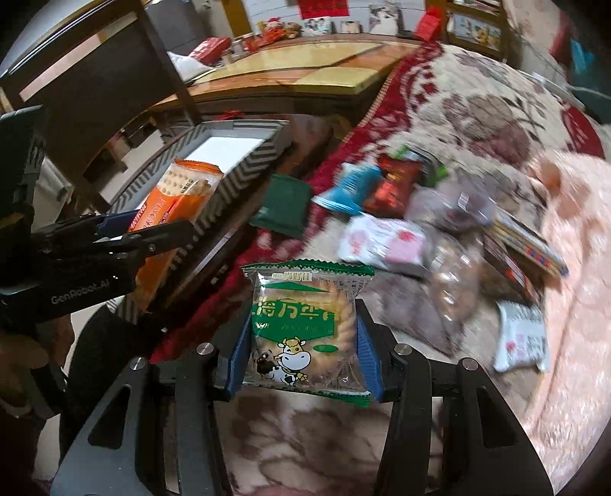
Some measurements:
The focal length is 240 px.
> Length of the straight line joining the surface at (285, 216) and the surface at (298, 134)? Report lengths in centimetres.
About 17.6 cm.
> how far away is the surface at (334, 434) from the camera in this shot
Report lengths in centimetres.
Depth: 13.4 cm.
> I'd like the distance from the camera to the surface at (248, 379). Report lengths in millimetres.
Roughly 91 mm.
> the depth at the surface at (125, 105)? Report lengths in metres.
0.331 m, roughly.
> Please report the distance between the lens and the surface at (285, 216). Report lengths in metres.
I'd estimate 0.233 m.
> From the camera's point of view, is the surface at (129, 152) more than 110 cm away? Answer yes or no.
Yes
